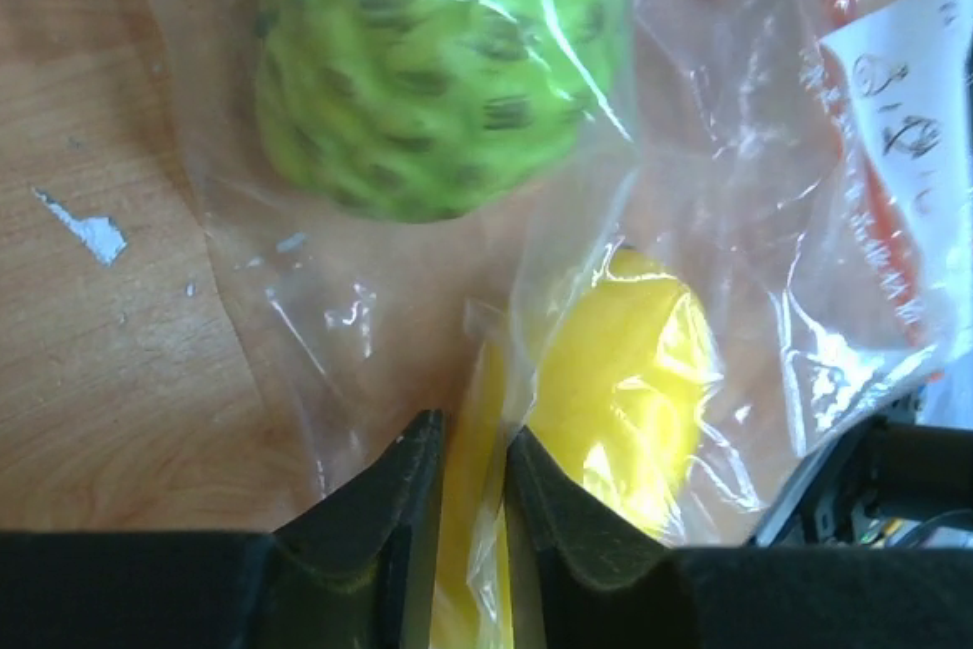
Query: Sliding the green ball at pixel column 432, row 74 straight sideways in the image until it meets the white label at pixel column 903, row 54, which direction would it travel: left or right?
Result: Right
Query: With pixel x growing to the right, is the white label at pixel column 903, row 54's x-coordinate smaller or larger than the gripper's in the camera image?
Result: Larger
Query: Were both items moved onto the same ray from the camera without changing their distances, which would be the occluder, the white label at pixel column 903, row 54 or the green ball at pixel column 432, row 74?
Result: The green ball
Query: Turning the picture a quarter turn counterclockwise, is the green ball at pixel column 432, row 74 then below or above the yellow oval fruit at pixel column 624, row 372?
Result: Below
Query: Assuming identical actual sizes, which would cover fewer pixels: the green ball at pixel column 432, row 74 or the white label at pixel column 903, row 54?
Result: The white label
